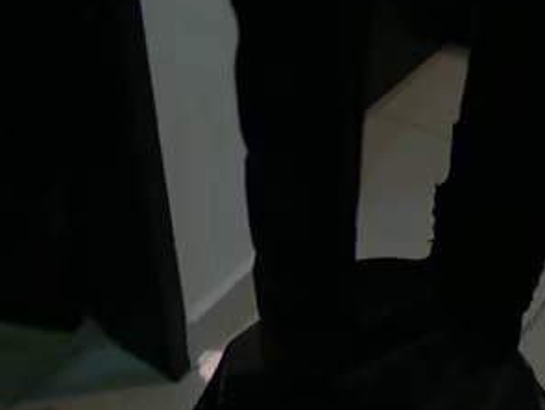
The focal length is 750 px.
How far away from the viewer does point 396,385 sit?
7.0 centimetres

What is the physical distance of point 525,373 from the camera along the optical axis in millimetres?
78

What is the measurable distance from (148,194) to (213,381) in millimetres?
755

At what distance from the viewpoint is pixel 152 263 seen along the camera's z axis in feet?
2.911

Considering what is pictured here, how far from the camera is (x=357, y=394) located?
2.76 inches

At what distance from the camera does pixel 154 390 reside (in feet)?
3.333

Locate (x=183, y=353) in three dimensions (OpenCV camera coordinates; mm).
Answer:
(-117, 197, 1000)

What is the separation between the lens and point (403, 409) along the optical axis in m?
0.069

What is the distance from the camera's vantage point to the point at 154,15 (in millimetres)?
749

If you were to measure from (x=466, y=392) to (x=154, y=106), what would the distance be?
737mm

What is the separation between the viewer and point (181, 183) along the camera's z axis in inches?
34.48

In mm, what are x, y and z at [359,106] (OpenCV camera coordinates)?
(7, -8, 62)

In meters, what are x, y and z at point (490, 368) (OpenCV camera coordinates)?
(0.021, 0.016, 0.073)

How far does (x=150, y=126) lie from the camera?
31.16 inches
